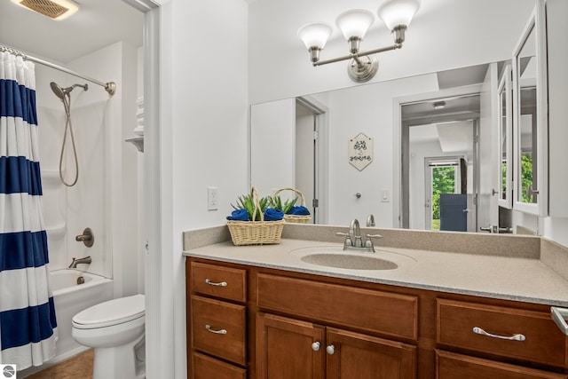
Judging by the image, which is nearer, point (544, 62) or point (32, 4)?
point (544, 62)

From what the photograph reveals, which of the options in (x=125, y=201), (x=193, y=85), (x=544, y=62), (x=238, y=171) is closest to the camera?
(x=544, y=62)

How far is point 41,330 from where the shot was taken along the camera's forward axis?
1.83 metres

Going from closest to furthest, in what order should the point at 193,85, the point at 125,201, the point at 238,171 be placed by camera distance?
1. the point at 193,85
2. the point at 238,171
3. the point at 125,201

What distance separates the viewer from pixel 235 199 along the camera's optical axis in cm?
189

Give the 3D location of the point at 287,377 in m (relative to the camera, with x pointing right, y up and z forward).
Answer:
(0.02, -0.75, 1.18)

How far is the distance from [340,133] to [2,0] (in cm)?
231

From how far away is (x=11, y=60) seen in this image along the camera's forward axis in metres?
1.85

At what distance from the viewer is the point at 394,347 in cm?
98

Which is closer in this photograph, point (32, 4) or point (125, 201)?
point (32, 4)

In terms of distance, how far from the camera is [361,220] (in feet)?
5.53

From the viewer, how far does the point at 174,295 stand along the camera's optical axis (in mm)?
1451

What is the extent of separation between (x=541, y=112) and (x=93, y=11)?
8.58ft

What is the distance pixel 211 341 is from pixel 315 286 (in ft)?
2.03

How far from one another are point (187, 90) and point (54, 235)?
7.26 ft

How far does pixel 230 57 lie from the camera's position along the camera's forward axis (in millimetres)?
1852

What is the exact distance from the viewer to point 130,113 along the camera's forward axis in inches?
103

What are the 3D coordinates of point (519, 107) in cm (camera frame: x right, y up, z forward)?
(87, 30, 110)

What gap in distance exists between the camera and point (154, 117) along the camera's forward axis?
140 centimetres

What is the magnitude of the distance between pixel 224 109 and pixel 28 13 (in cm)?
164

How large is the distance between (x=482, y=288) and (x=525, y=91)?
0.72 metres

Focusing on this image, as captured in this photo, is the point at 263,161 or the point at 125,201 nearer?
the point at 263,161

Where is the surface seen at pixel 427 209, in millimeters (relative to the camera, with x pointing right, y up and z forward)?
(734, -100, 1525)
